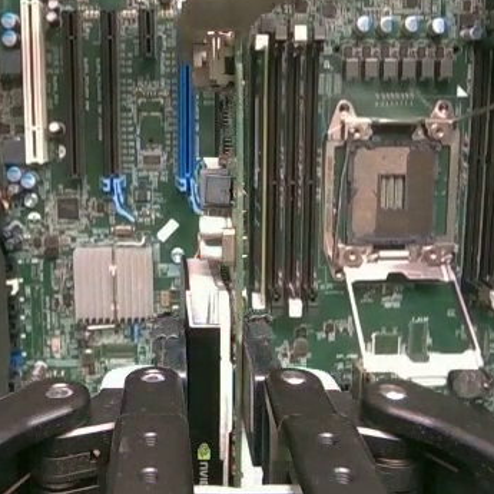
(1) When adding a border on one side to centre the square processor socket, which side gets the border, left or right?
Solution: right
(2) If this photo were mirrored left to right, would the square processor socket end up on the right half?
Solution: no
